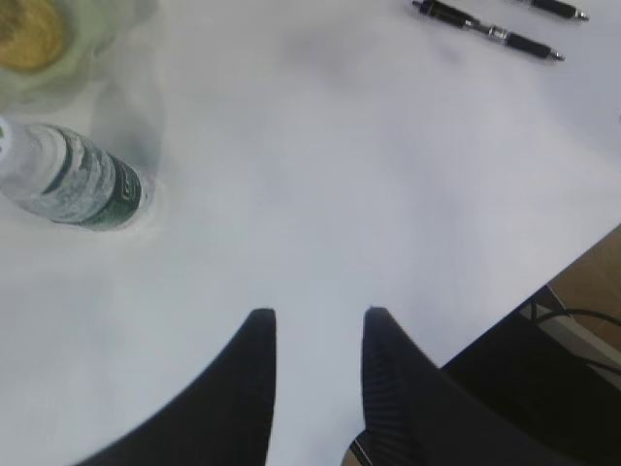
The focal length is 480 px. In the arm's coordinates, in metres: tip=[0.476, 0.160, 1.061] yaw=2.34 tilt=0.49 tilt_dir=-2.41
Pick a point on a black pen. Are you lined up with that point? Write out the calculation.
Black pen: at (492, 31)
Where the gripper would land: (308, 294)
Gap right in the image ≈ 0.164 m
Gap up in the image ≈ 0.237 m
Image right, in the arm's axes = (cos(yaw), sin(yaw)) = (cos(2.34), sin(2.34)) = (-0.696, 0.718)
Image up, in the arm's axes = (-sin(yaw), cos(yaw)) = (-0.718, -0.696)
Move = gap right × image right + gap up × image up = 0.164 × (-0.696, 0.718) + 0.237 × (-0.718, -0.696) = (-0.284, -0.047) m
New position = tip + move = (0.476, 0.160) + (-0.284, -0.047) = (0.192, 0.113) m
Length of the move = √((-0.284)² + (-0.047)²) = 0.288 m
Lined up (within 0.02 m)? 0.288 ≥ 0.02, so no
